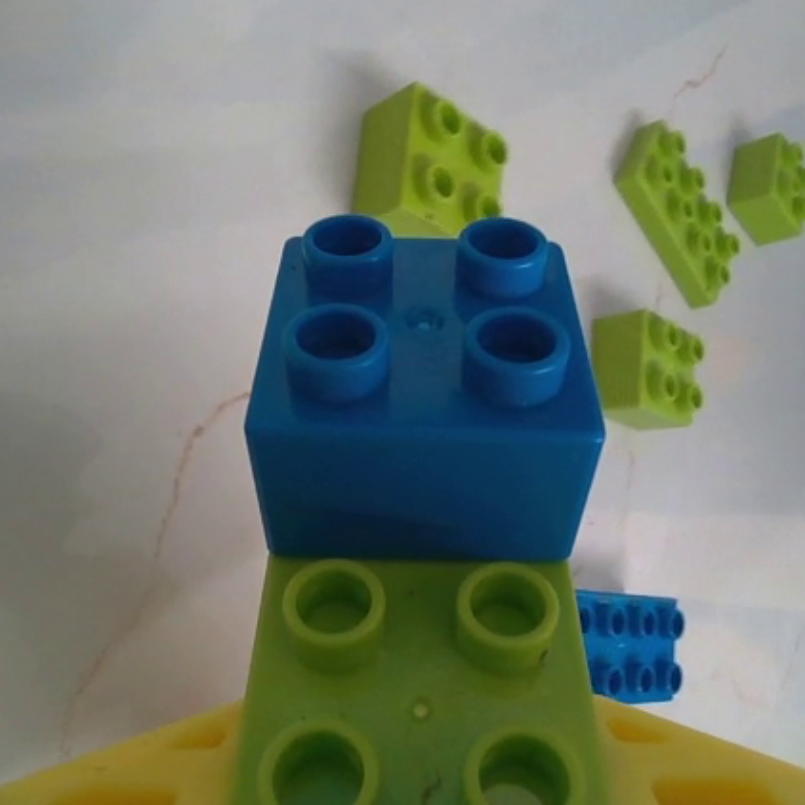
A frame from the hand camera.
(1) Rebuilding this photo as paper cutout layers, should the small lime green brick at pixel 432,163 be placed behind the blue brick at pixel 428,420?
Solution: yes
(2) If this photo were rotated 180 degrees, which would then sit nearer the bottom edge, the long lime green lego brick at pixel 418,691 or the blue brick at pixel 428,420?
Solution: the blue brick
